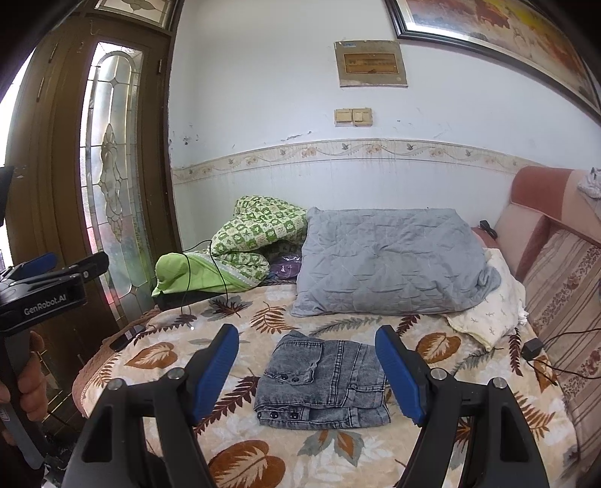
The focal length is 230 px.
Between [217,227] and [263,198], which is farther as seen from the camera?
[217,227]

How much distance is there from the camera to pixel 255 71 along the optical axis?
0.883m

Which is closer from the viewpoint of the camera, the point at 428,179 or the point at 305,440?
the point at 305,440

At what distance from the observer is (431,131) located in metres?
0.803

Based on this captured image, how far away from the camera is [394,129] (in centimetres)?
85.2

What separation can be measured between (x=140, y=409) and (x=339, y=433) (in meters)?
0.373

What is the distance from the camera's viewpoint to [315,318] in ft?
2.239

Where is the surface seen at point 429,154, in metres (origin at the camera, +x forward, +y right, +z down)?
(0.846, 0.562, -0.502)

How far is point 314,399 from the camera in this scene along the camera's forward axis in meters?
0.341

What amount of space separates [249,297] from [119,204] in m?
0.820

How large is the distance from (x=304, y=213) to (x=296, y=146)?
38.3 cm

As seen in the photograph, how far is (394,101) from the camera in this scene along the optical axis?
0.799 metres

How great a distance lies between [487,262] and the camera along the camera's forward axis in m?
0.564

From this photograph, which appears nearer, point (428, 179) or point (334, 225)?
point (334, 225)

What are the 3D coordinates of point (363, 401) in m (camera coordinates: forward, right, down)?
(0.338, 0.101, 0.234)

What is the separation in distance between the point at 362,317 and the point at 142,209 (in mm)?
1162

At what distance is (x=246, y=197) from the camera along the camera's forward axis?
1078mm

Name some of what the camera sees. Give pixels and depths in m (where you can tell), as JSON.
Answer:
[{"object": "green checked blanket", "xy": [244, 240], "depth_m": 0.804}, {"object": "grey quilted pillow", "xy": [390, 262], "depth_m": 0.651}, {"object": "leaf-patterned bedspread", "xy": [150, 356], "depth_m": 0.482}, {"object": "wooden glass door", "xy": [109, 169]}, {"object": "striped cushion", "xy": [564, 300]}, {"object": "charger", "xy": [531, 347]}]
